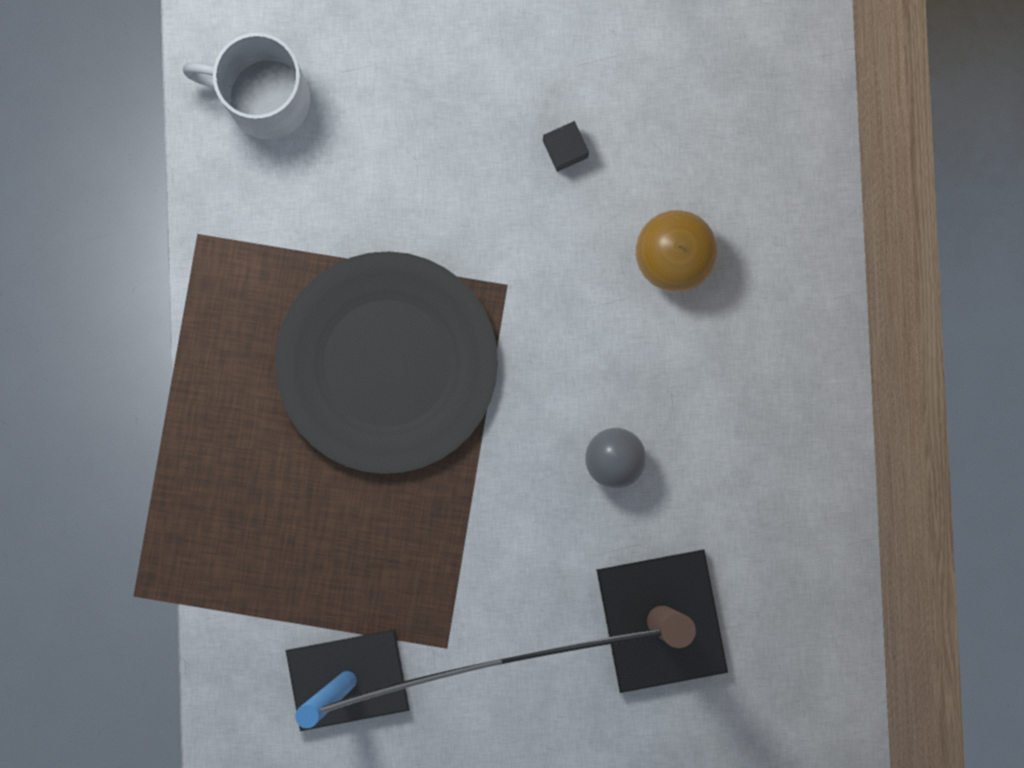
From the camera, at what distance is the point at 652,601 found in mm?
2075

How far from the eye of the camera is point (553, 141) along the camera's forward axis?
2.087 meters

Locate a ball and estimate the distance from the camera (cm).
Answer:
(615, 458), 204.1 cm

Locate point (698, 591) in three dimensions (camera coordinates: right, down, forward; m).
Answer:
(0.179, 0.199, 2.076)

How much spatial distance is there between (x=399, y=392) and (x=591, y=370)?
0.188 m

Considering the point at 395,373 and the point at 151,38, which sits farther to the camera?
the point at 151,38

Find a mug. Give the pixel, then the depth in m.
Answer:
(257, 85), 2.121 m

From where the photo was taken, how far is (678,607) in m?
2.075

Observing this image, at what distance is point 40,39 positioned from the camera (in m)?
3.071

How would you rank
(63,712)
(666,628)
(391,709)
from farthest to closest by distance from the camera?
(63,712)
(391,709)
(666,628)

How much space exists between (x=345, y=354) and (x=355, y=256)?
0.314 feet

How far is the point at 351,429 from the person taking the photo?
2.093 meters

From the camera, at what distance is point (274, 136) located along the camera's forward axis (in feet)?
6.920

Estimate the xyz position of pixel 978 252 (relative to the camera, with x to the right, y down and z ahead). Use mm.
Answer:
(659, -186, 3049)

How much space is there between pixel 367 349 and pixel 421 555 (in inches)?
8.15

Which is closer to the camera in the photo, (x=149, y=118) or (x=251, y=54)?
(x=251, y=54)

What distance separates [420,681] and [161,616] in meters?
1.252

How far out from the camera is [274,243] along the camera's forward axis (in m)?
2.115

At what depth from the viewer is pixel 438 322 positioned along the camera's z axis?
6.903 ft
